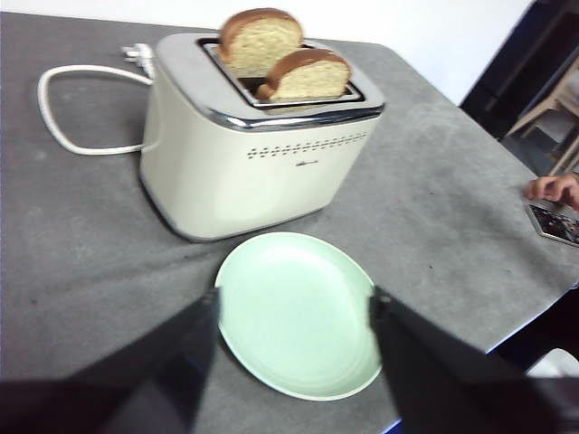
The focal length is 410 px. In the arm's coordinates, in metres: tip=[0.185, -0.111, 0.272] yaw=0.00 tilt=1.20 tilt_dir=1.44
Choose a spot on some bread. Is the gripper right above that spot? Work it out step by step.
Bread: at (259, 38)
Going straight down, the gripper lands: below the image
Gap right in the image ≈ -0.021 m
Gap up in the image ≈ 0.360 m
Image right, in the arm's axes = (cos(yaw), sin(yaw)) = (cos(0.00), sin(0.00)) = (1.000, 0.000)
Image up, in the arm's axes = (-sin(yaw), cos(yaw)) = (0.000, 1.000)
Move = gap right × image right + gap up × image up = -0.021 × (1.000, 0.000) + 0.360 × (0.000, 1.000) = (-0.021, 0.360) m
Goal = tip + move = (0.185, -0.111) + (-0.021, 0.360) = (0.164, 0.249) m
Length of the move = √((-0.021)² + 0.360²) = 0.361 m
Lined up (within 0.02 m)? 0.361 ≥ 0.02, so no
